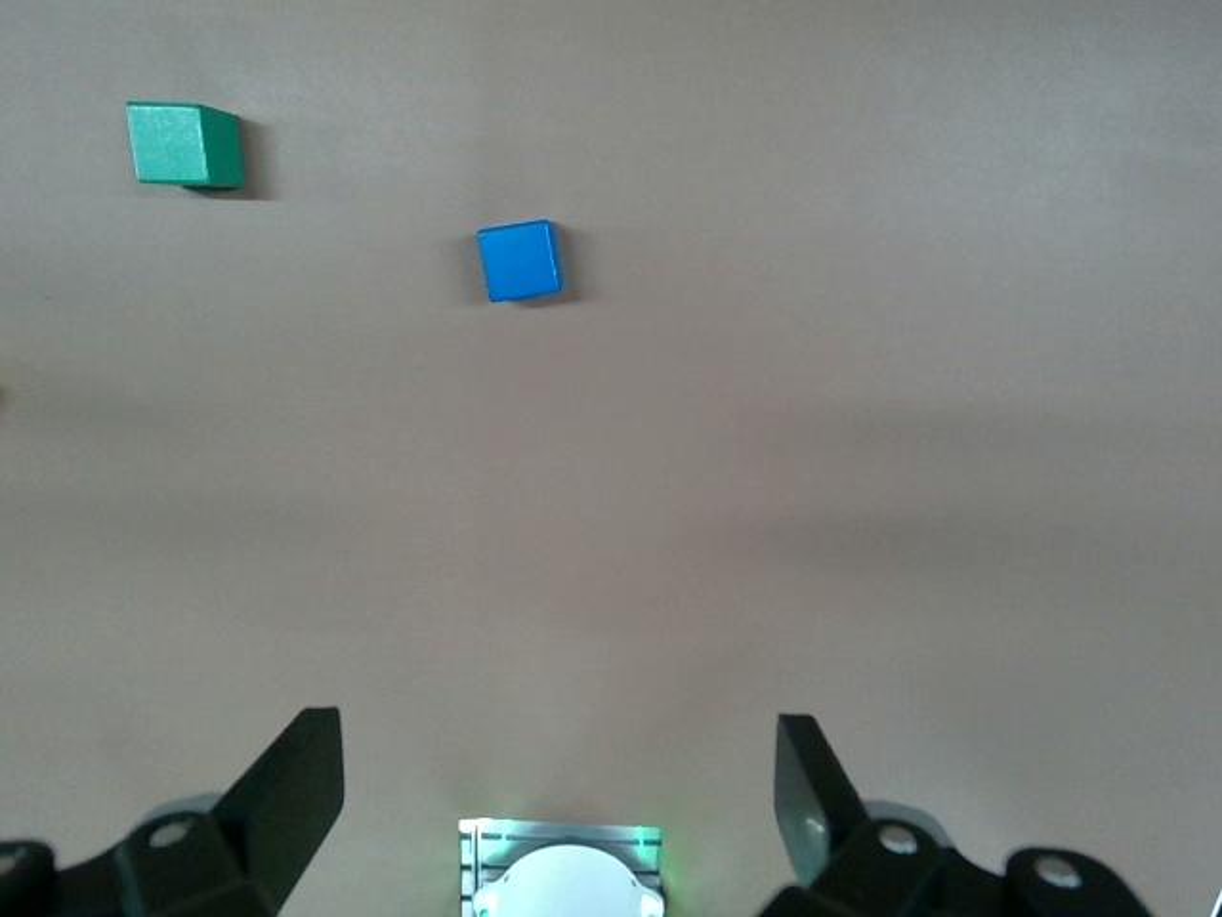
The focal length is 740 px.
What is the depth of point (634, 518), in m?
0.617
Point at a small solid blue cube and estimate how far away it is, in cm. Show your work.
Location: (520, 253)
Edges: (514, 223), (526, 297)
Size in the image = sqrt((526 - 514)^2 + (297 - 223)^2) = 75 px
Actual size: about 5.0 cm
Depth = focal length * actual size / size in the image = 740 * 5.0 / 75 = 49.3 cm
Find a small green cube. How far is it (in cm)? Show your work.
Location: (184, 144)
Edges: (182, 183), (187, 103)
Size in the image = sqrt((187 - 182)^2 + (183 - 103)^2) = 80 px
Actual size: about 5.0 cm
Depth = focal length * actual size / size in the image = 740 * 5.0 / 80 = 46.2 cm
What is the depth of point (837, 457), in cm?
60.4
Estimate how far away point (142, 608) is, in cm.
63.6
